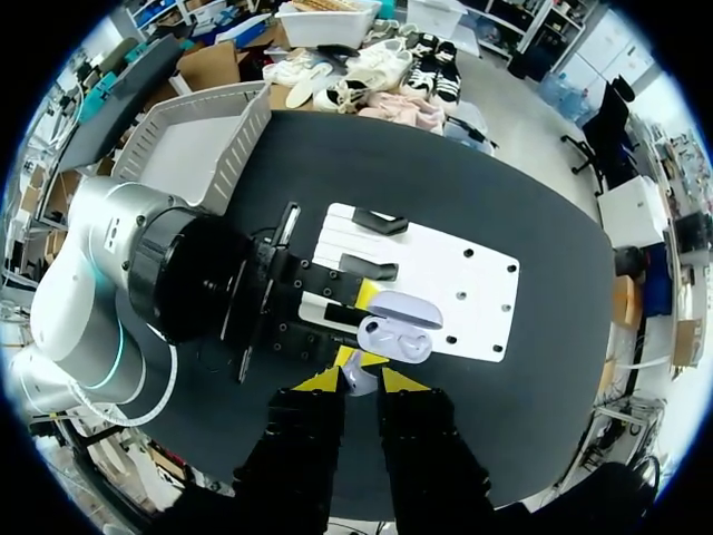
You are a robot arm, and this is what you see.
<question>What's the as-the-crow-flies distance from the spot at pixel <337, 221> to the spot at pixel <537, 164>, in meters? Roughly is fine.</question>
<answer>Around 1.80 m.</answer>
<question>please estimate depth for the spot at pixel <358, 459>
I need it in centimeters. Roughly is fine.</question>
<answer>It's 28 cm away.</answer>
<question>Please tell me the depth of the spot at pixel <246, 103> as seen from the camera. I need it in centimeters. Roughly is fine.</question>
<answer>Close to 30 cm.</answer>
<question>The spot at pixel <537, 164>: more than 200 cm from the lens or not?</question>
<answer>nope</answer>
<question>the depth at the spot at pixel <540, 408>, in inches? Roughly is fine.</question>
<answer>Around 11 in.</answer>
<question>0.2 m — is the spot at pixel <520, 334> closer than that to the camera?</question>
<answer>nope</answer>
